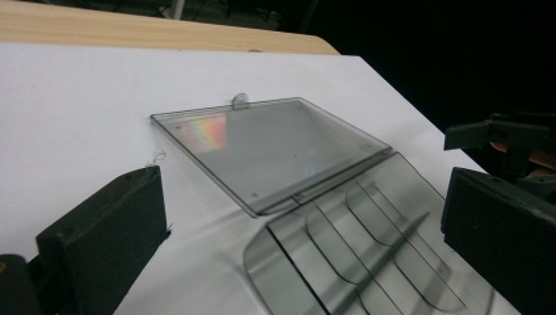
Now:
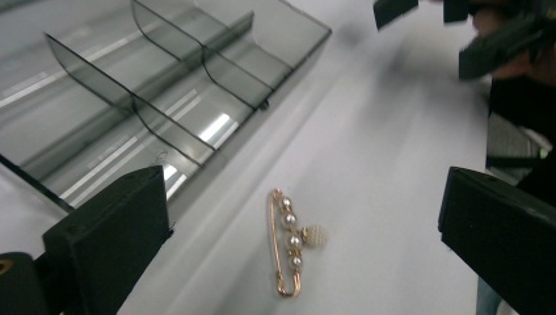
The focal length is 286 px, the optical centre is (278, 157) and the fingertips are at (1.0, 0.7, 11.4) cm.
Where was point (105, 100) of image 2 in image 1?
[331, 265]
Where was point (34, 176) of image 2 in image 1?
out of view
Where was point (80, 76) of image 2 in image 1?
[313, 230]
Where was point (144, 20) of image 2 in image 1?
[349, 185]
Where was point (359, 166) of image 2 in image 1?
out of view
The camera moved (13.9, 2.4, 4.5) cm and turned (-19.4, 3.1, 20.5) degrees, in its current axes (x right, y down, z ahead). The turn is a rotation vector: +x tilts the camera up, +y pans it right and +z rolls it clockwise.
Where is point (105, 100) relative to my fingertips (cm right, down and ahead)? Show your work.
Match in image 1: (331, 265)
Lens distortion: small
With the camera's turn undone = (331, 265) rotated by (19.4, -3.1, -20.5) degrees = (328, 144)
Parallax in x = 328 − 105 = 223 px
Pixels from centre = 328 − 278 = 50 px
Depth = (focal length × move right − pixels from centre × move ahead) / parallax = (286 × 13.9 − 50 × 4.5) / 223 = (3975.4 − 225) / 223 = 3750.4 / 223 = 16.8 cm
Right of the camera = (x − centre x) × depth / focal length = (105 − 278) × 16.8 / 286 = -10.2 cm
Down from the camera = (y − centre y) × depth / focal length = (100 − 157) × 16.8 / 286 = -3.3 cm
Offset = (right, down, depth) − fingertips = (-10.2, -3.3, 16.8) − (1.0, 0.7, 11.4) = (-11.2, -4.0, 5.4) cm
If I closed now, would that point be between the fingertips? no
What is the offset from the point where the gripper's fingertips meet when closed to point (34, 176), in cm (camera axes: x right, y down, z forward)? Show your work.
Match in image 1: out of view, so can't triangulate
Depth by eye ≈ 13.8 cm
Right of the camera = (x − centre x) × depth / focal length = (34 − 278) × 13.8 / 286 = -11.8 cm
Down from the camera = (y − centre y) × depth / focal length = (176 − 157) × 13.8 / 286 = 0.9 cm
Offset = (right, down, depth) − fingertips = (-11.8, 0.9, 13.8) − (1.0, 0.7, 11.4) = (-12.8, 0.2, 2.4) cm
If I closed now, would that point be between the fingertips? no
